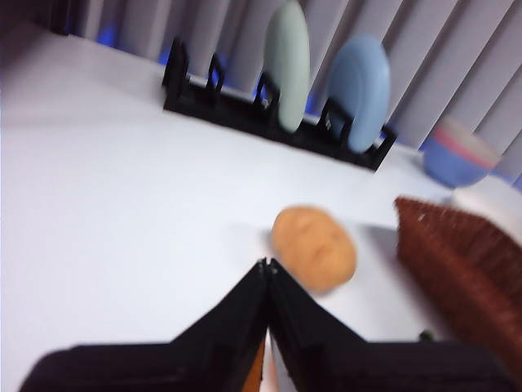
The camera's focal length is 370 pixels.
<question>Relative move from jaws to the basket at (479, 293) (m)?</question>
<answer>right by 0.187, then down by 0.123, then forward by 0.162</answer>
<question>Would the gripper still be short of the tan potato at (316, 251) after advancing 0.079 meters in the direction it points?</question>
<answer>Yes</answer>
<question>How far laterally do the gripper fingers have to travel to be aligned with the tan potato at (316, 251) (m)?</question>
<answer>right by 0.041</answer>
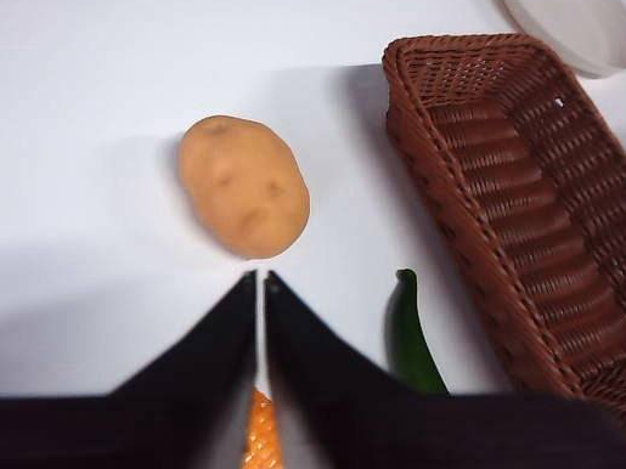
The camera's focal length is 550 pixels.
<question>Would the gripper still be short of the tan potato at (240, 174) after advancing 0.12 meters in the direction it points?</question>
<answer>Yes</answer>
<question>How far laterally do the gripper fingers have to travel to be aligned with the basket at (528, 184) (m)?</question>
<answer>right by 0.215</answer>
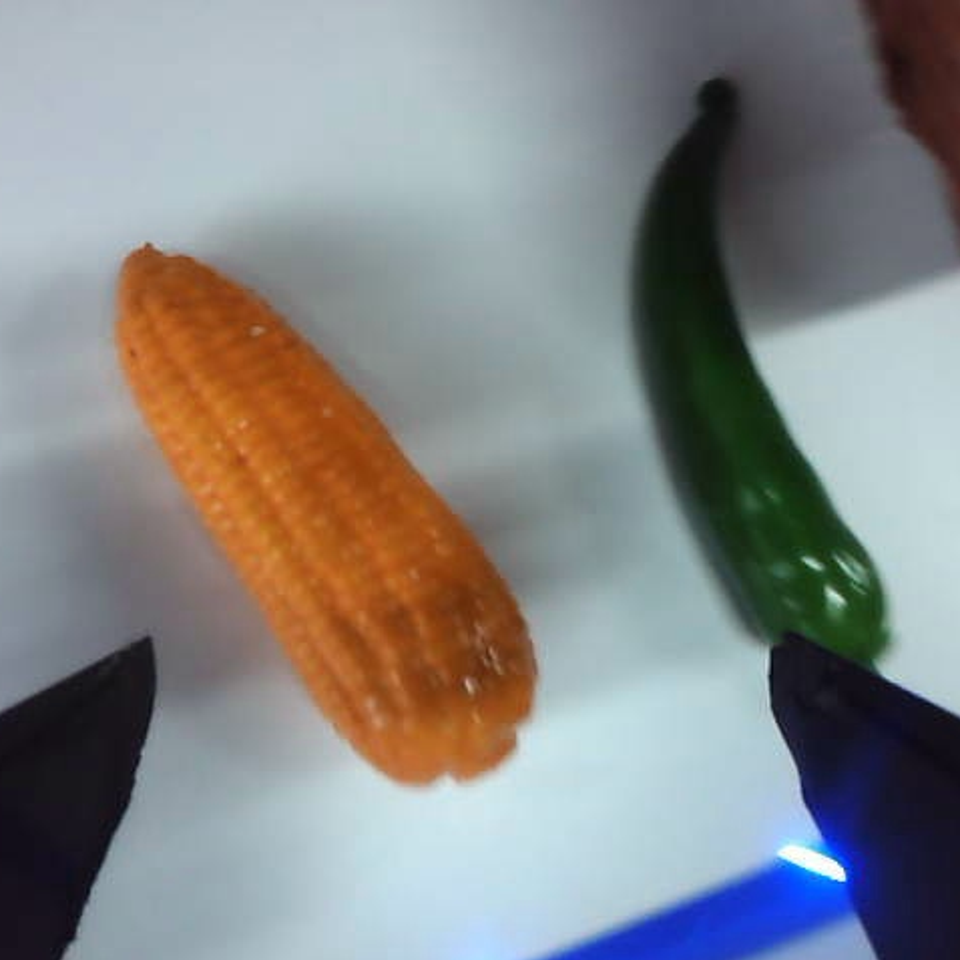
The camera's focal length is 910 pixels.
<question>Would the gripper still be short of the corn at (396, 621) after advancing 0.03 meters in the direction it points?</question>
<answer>Yes</answer>
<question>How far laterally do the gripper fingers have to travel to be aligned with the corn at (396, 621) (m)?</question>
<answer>left by 0.014</answer>
